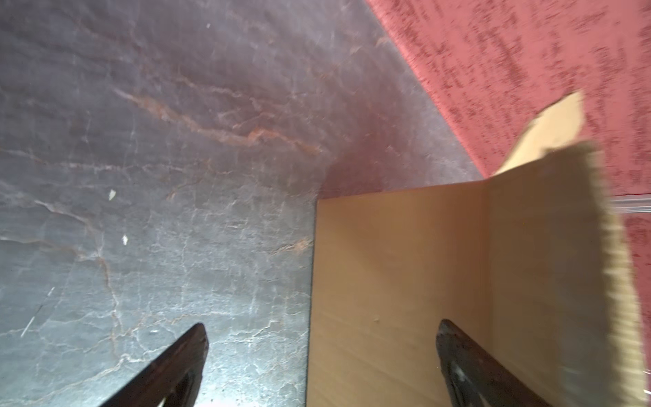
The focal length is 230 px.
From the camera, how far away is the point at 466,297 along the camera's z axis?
14.0cm

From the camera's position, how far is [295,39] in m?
0.26

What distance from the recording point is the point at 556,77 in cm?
38.9

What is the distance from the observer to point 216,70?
0.654 feet

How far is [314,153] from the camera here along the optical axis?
0.869 ft

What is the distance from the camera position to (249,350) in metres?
0.20

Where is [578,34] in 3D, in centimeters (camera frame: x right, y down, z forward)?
(35.7, -22.3, 33.0)

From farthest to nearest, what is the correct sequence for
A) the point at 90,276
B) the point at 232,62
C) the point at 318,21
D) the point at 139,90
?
the point at 318,21
the point at 232,62
the point at 139,90
the point at 90,276

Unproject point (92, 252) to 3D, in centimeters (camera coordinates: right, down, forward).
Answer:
(-14.7, 2.9, 14.4)

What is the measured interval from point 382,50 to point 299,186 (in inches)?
10.38

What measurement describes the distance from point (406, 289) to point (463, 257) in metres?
0.05

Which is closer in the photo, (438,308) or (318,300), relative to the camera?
(438,308)

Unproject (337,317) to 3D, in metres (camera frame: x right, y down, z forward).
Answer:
(0.011, 0.100, 0.218)

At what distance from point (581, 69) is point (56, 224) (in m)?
0.64

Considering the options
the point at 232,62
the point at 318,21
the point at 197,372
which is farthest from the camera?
the point at 318,21

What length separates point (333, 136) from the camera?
0.28 m

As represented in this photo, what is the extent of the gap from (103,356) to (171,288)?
0.05m

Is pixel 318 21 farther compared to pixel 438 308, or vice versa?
pixel 318 21

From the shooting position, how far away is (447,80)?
45.3cm

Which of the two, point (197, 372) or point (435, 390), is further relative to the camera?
point (435, 390)

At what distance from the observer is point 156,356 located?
0.16 metres

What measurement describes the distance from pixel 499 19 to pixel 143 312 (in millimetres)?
532

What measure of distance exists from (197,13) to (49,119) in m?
0.13
